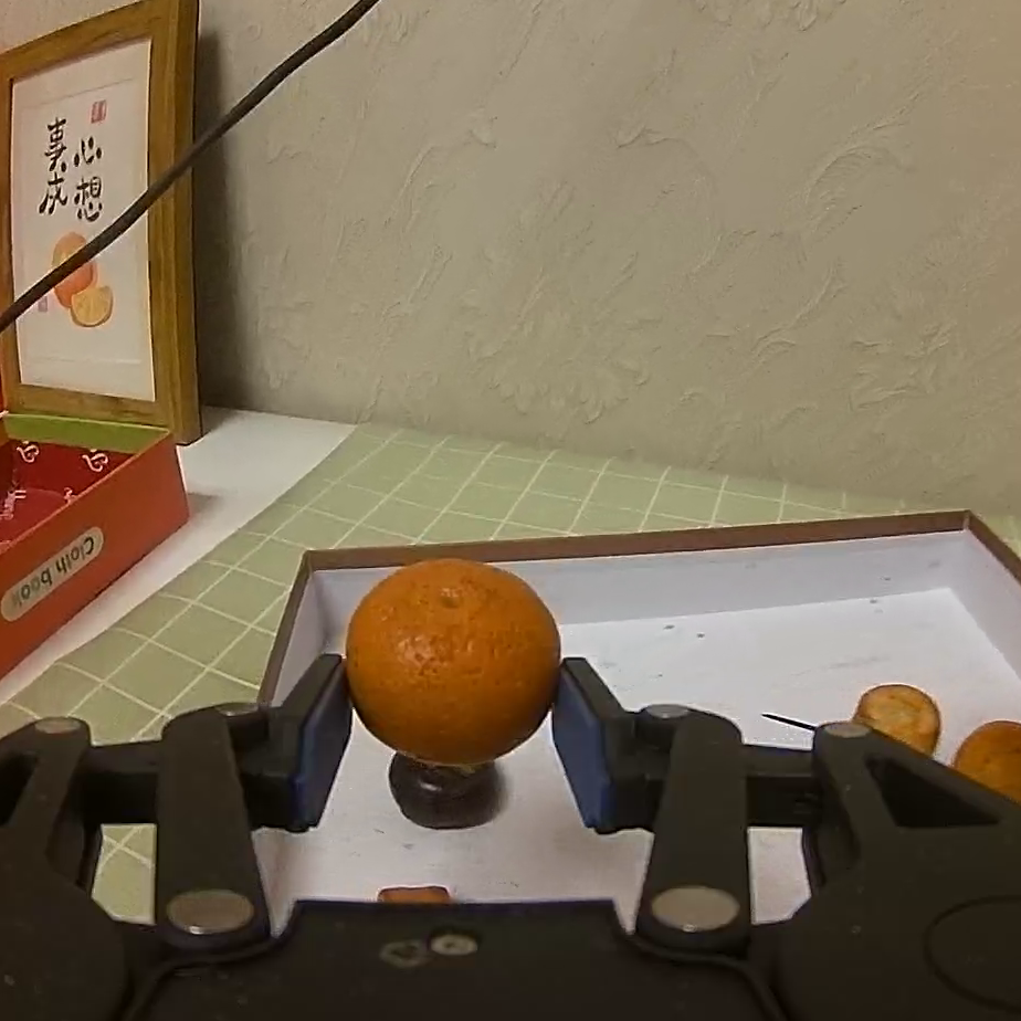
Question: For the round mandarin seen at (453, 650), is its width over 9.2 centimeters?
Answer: nope

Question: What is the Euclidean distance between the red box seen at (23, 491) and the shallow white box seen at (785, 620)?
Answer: about 50.3 centimeters

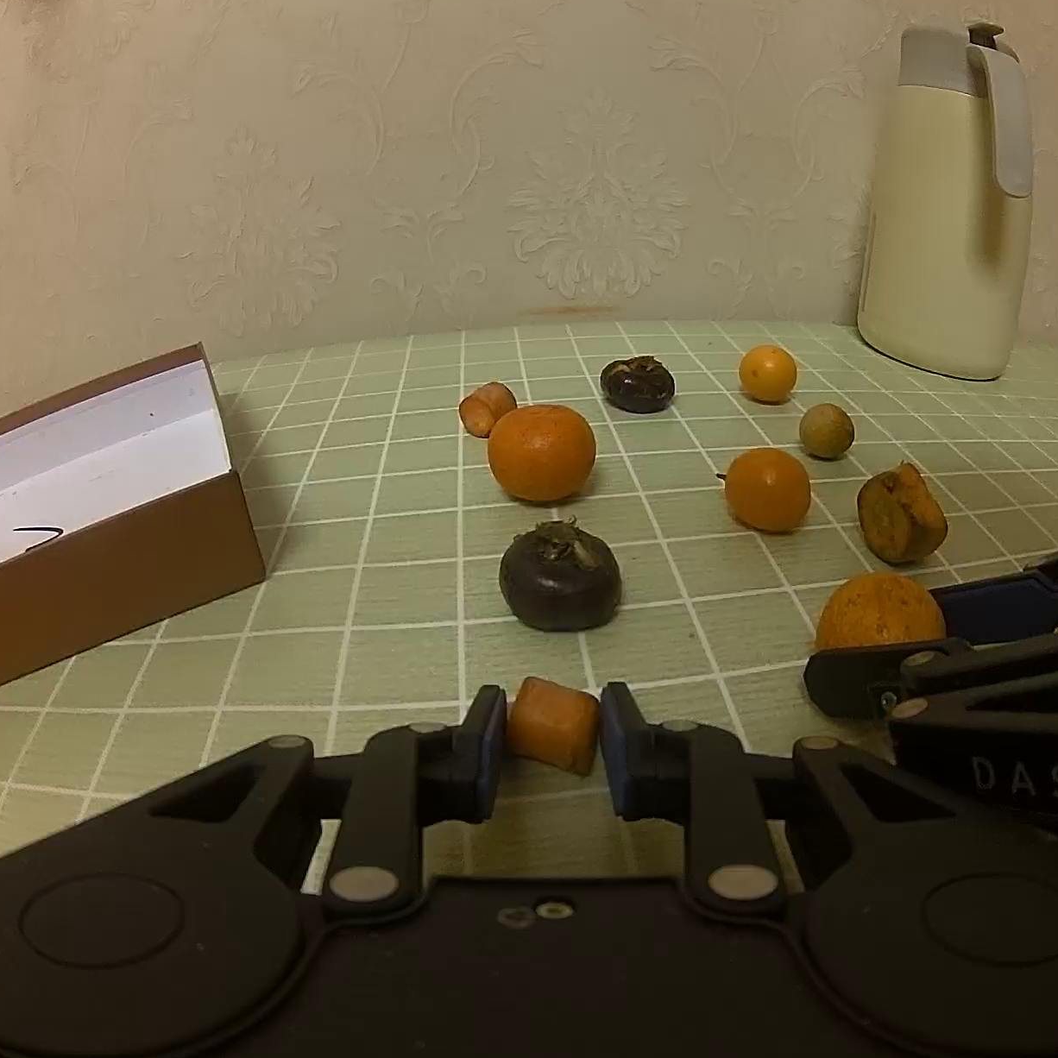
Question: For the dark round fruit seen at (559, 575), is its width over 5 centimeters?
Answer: nope

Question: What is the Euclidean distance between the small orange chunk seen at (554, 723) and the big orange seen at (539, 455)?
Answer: about 12.3 centimeters

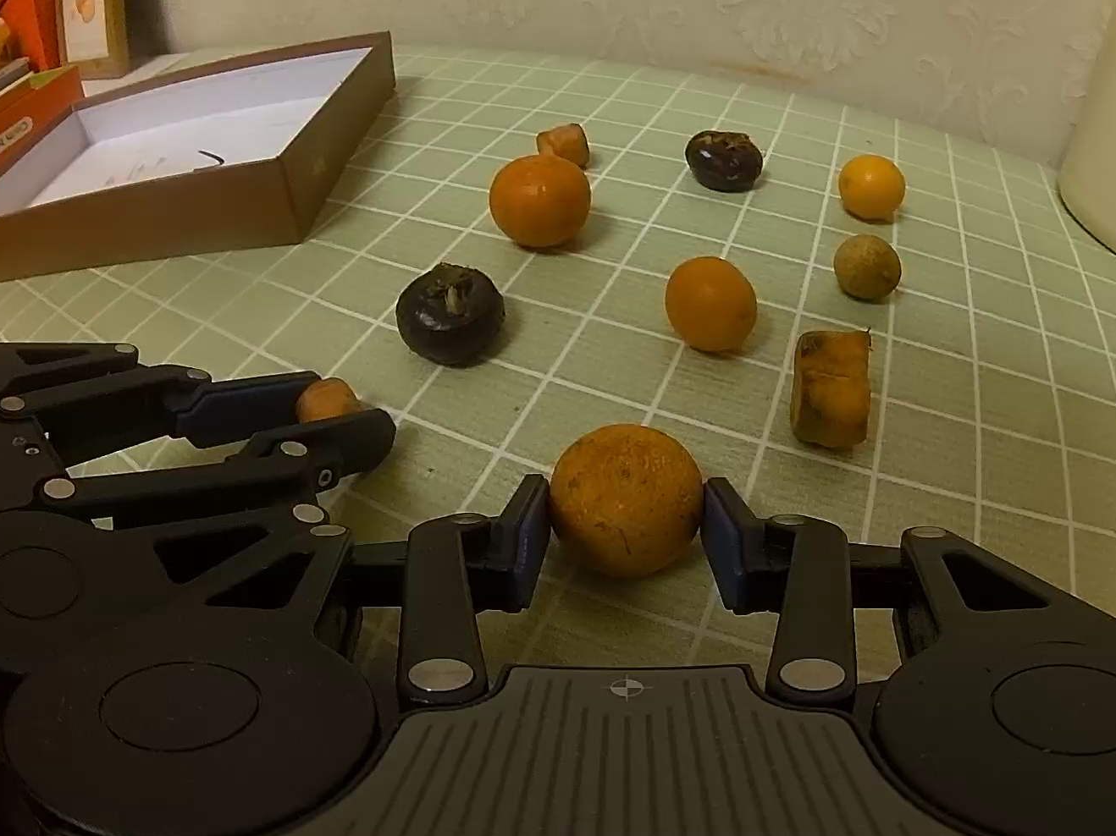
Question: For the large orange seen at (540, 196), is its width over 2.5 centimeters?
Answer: yep

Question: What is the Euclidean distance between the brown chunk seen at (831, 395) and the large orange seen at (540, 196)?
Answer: about 14.1 centimeters

